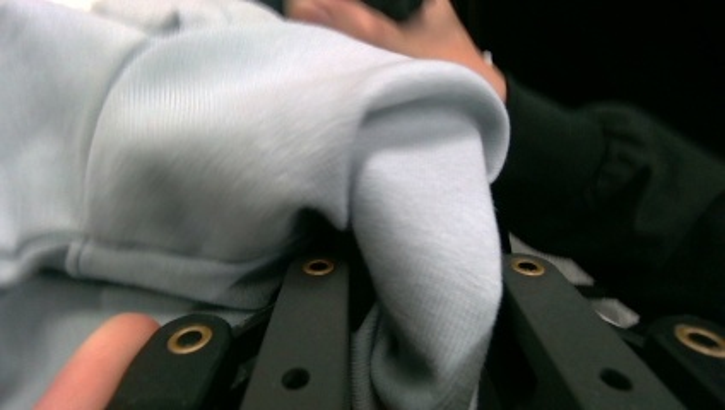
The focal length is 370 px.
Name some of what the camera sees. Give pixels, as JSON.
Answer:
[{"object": "cloth", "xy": [257, 171]}]

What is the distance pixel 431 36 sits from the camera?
0.584ft

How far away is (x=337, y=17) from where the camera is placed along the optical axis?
0.155m

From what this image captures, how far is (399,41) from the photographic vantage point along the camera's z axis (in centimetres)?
16.6

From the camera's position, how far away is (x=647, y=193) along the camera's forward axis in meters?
0.214

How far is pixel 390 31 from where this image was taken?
0.532 ft
